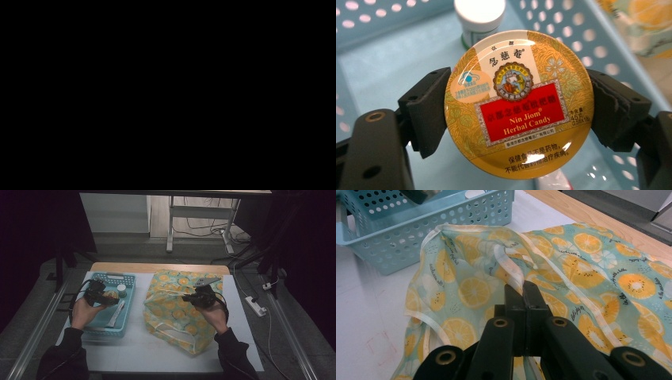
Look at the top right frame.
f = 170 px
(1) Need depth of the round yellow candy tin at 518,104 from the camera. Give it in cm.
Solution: Around 7 cm
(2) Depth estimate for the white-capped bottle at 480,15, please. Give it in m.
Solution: Around 0.13 m
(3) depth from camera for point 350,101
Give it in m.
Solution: Around 0.16 m
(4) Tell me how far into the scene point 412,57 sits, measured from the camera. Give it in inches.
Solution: Around 7 in
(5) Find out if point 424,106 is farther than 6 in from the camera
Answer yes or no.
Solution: No
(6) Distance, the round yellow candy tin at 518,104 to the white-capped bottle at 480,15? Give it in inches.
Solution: Around 4 in
